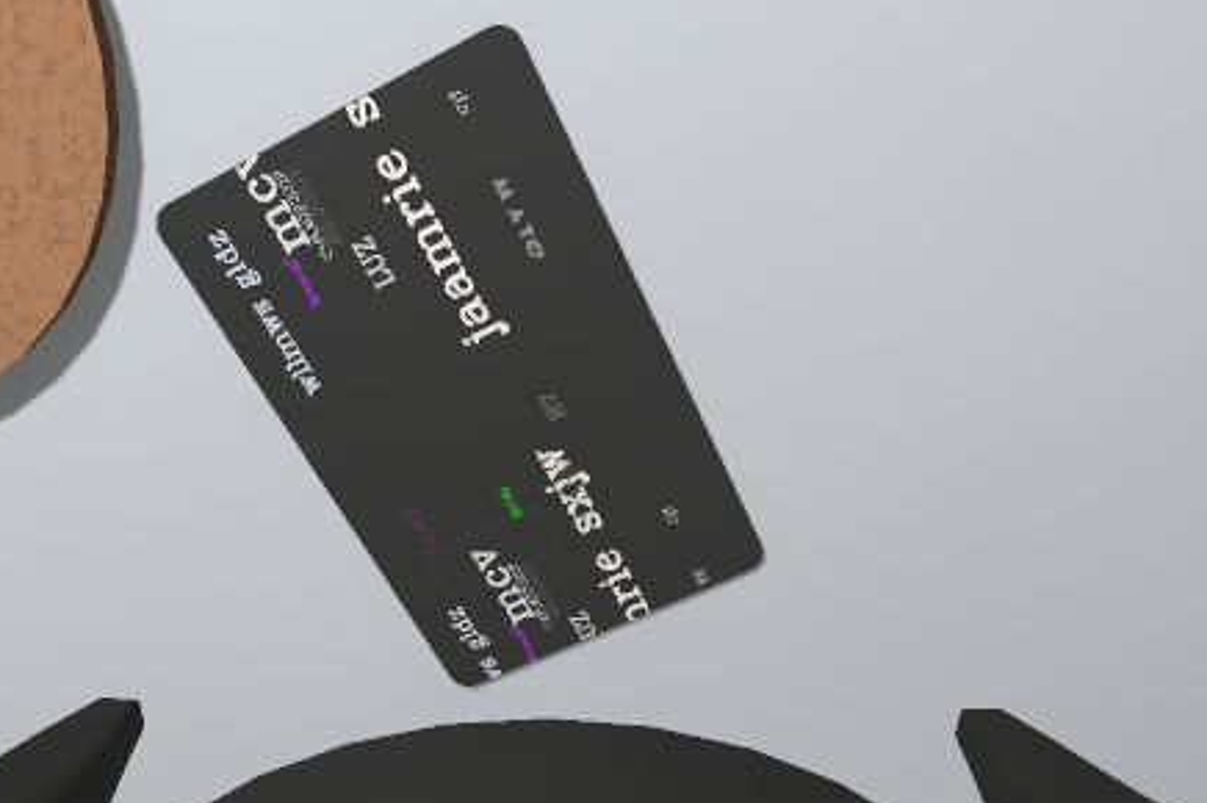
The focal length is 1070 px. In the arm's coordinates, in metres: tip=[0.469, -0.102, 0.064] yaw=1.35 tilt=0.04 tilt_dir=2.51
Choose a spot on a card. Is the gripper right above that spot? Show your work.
Card: at (469, 361)
Going straight down, the gripper lands at: (547, 579)
Offset right in the picture ≈ -0.011 m
Offset up in the picture ≈ 0.035 m
Picture right, in the arm's axes = (cos(yaw), sin(yaw)) = (cos(1.35), sin(1.35)) = (0.219, 0.976)
Picture up, in the arm's axes = (-sin(yaw), cos(yaw)) = (-0.976, 0.219)
Move = offset right · picture right + offset up · picture up = -0.011 · (0.219, 0.976) + 0.035 · (-0.976, 0.219) = (-0.037, -0.003) m
Target = tip + move = (0.469, -0.102) + (-0.037, -0.003) = (0.432, -0.105) m
Distance to move = √((-0.037)² + (-0.003)²) = 0.037 m
Lined up (within 0.02 m)? 0.037 ≥ 0.02, so no
